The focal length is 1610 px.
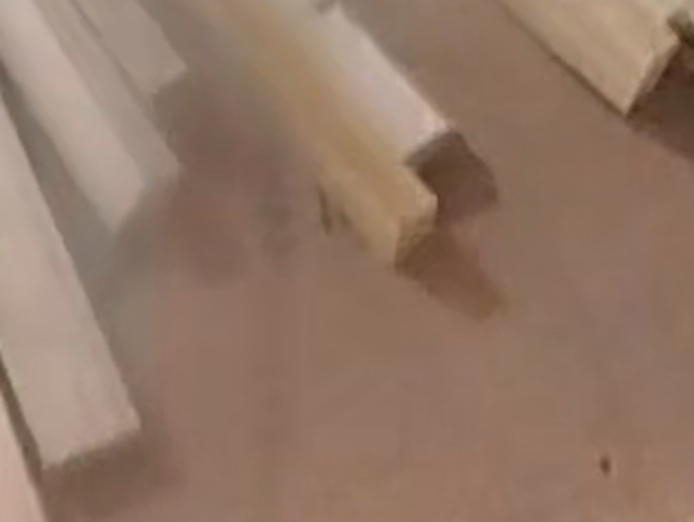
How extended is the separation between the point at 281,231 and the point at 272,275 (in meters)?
0.02

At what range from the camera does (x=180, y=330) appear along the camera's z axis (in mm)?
577

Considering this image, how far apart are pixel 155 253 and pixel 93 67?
0.07 meters

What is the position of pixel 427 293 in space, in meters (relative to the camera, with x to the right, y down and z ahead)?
(0.029, 0.012, 0.607)

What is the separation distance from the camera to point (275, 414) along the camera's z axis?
0.58 metres

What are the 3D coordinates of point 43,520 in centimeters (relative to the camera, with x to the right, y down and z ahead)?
(-10.1, 8.7, 53.7)

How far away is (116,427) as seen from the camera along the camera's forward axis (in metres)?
0.55

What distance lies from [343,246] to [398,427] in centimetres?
7.1

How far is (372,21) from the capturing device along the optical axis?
0.66 meters

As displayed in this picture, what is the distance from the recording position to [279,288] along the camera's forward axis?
0.60 m

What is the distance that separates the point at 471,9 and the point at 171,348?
0.20 metres

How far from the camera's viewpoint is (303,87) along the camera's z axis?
23.71 inches

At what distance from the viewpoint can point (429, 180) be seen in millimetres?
614

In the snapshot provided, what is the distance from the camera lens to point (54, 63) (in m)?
0.60

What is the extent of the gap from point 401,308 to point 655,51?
0.444 ft

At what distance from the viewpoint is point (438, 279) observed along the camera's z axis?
0.61 m

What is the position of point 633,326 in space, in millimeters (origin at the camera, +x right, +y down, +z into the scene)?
(103, 23, 605)
